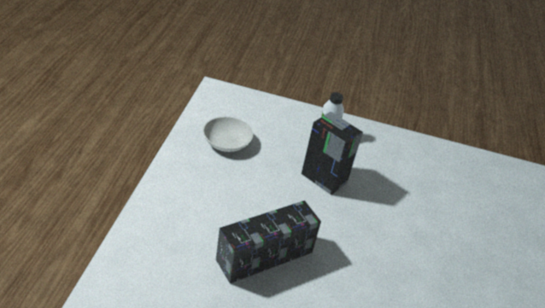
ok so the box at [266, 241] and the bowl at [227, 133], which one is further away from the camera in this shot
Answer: The bowl.
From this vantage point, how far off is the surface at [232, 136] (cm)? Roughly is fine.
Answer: 136 centimeters.
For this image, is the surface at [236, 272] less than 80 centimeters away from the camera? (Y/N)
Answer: N.
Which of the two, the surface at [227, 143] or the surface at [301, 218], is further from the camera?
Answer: The surface at [227, 143].
